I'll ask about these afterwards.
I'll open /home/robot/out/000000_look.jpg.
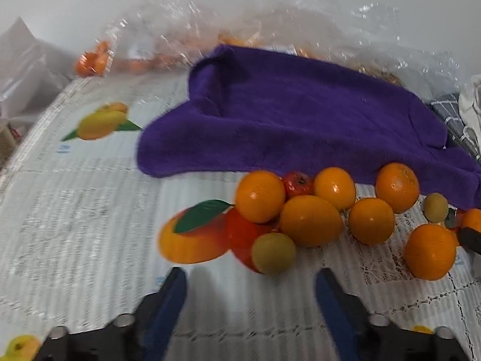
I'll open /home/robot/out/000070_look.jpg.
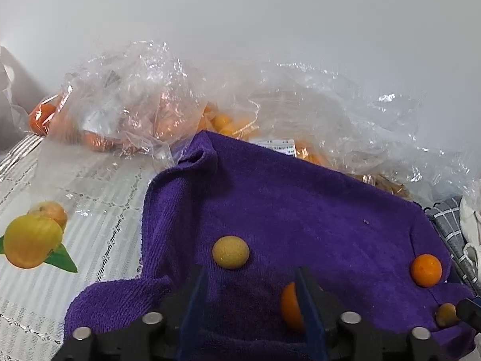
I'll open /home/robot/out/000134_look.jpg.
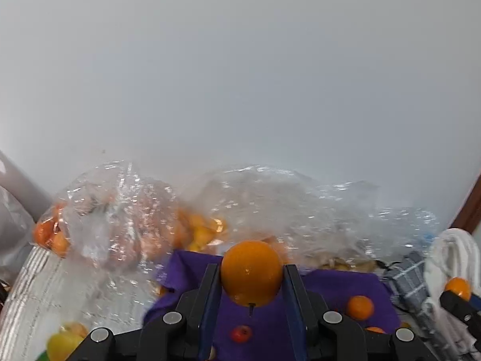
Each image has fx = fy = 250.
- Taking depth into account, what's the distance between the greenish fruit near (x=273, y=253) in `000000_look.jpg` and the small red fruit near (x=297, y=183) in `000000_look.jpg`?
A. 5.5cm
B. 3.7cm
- A.
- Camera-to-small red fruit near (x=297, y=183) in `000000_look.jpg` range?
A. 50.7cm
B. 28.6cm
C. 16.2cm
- C.
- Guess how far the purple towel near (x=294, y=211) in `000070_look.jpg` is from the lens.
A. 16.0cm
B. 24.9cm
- B.
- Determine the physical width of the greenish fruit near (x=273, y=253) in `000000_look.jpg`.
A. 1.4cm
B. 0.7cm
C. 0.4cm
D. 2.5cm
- D.
